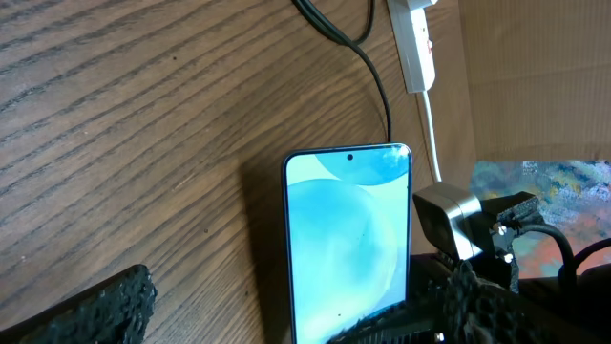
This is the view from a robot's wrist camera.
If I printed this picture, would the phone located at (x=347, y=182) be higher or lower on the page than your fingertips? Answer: higher
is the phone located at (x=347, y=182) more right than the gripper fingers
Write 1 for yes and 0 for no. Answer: 1
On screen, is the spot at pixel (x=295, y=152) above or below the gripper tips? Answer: above
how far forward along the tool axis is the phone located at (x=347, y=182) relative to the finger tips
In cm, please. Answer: 8.0 centimetres
